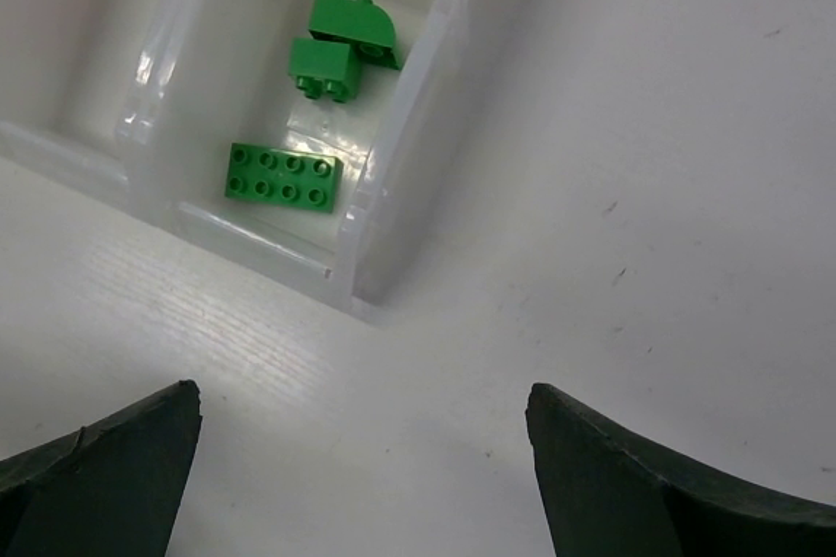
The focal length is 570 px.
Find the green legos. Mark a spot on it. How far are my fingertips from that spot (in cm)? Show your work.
Where the fingertips would meet: pixel (360, 395), depth ≈ 14.9 cm
Green legos: pixel (283, 177), depth ≈ 32.6 cm
Forward = object depth - fingertip depth = 32.6 - 14.9 = 17.7 cm
Right of the fingertips ≈ -5.1 cm
Down from the fingertips ≈ -10.2 cm
Straight-line distance = √(forward² + right² + down²) = √(17.7² + (-5.1)² + (-10.2)²) = 21.1 cm
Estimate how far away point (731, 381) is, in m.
0.30
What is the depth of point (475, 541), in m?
0.33
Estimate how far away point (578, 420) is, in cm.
11.2
